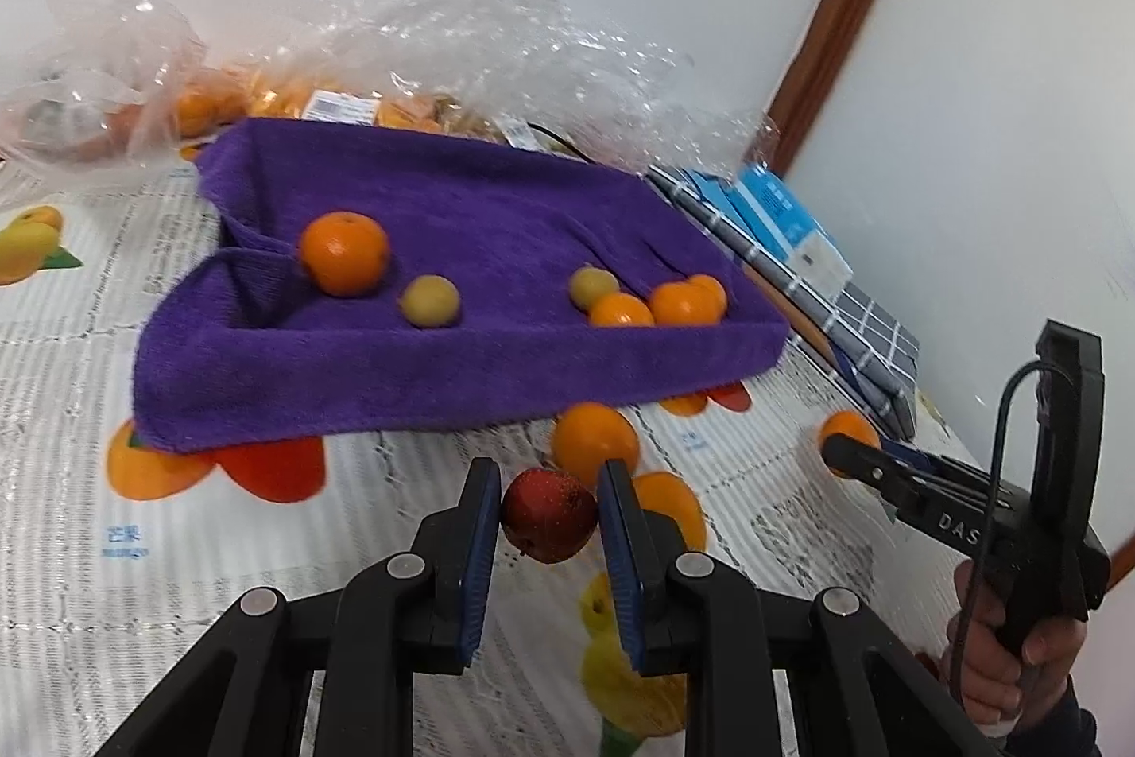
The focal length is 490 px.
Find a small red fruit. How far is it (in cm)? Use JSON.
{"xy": [548, 516], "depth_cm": 11.0}
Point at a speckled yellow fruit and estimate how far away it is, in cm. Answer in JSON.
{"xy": [641, 706], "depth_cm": 12.1}
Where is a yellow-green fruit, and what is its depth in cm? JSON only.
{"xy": [588, 282], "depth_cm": 26.3}
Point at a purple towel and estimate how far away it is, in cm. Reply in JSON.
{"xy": [244, 354], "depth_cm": 12.7}
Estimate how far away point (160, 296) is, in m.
0.165
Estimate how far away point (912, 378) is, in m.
0.400
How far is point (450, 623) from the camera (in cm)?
6.9
